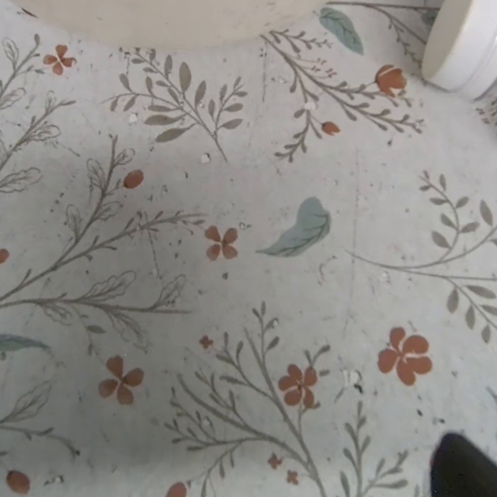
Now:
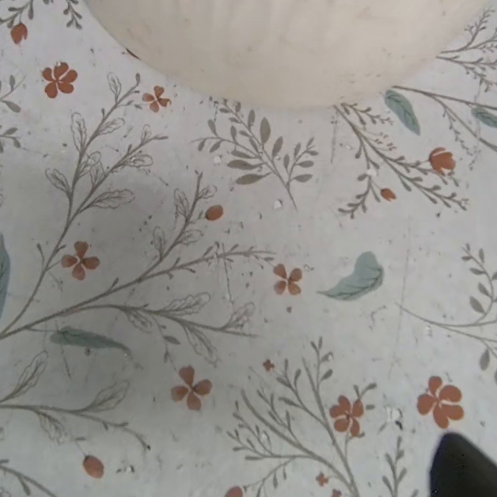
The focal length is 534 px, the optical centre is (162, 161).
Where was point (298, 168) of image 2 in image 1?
[226, 114]
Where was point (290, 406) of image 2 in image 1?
[233, 384]
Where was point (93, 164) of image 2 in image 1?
out of view
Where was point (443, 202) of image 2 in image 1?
[395, 128]
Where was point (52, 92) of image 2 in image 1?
out of view
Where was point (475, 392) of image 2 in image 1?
[443, 339]
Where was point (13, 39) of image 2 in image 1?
out of view
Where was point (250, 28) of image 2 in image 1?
out of view
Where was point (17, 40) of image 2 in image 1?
out of view
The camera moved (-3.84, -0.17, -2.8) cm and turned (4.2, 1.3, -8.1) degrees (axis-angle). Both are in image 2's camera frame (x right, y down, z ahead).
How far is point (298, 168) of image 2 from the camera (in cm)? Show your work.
Match in image 1: (226, 114)
Lens distortion: small
Without the rotation = (226, 114) rotated by (-4.2, -1.3, 8.1) degrees = (217, 162)
Disparity in x = 217 - 298 = -81 px
Pixels from centre = 217 - 162 = 55 px
Depth = (focal length · move right - pixels from centre · move ahead) / disparity = (534 · (-3.84) - 55 · (-2.8)) / (-81) = (-2050.56 - (-154)) / (-81) = -1896.56 / (-81) = 23.4 cm
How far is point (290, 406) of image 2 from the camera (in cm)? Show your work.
Match in image 1: (233, 384)
Lens distortion: small, but non-square pixels can throw off triangulation
Estimated depth ≈ 19.6 cm
